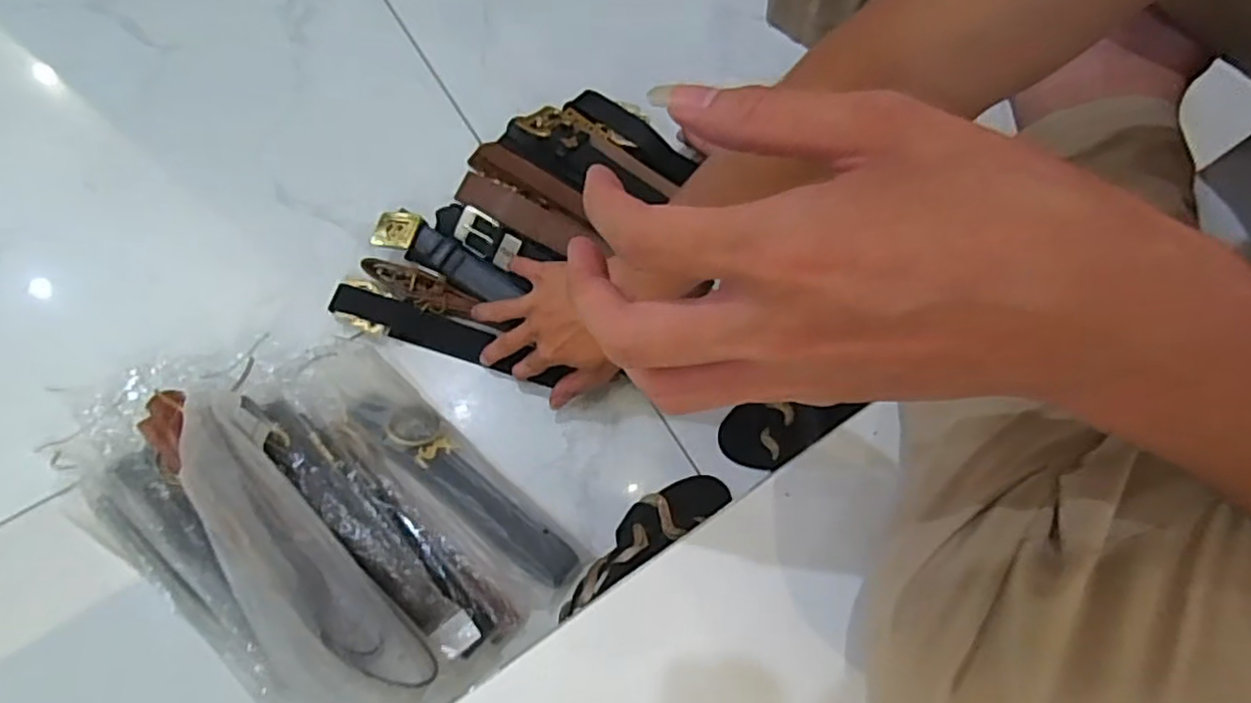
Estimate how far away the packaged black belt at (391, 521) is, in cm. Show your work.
Edge pixels: (244, 396), (478, 646)
True span ≈ 27.8 cm
Span in the image = √((478 − 244)² + (646 − 396)²) = 342 px
Focal length ≈ 690 px
Depth = focal length × true span / span in the image = 690 × 27.8 / 342 = 56.1 cm
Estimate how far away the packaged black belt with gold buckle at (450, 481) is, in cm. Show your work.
Edge pixels: (367, 397), (576, 573)
True span ≈ 24.6 cm
Span in the image = √((576 − 367)² + (573 − 397)²) = 273 px
Depth = focal length × true span / span in the image = 690 × 24.6 / 273 = 62.2 cm
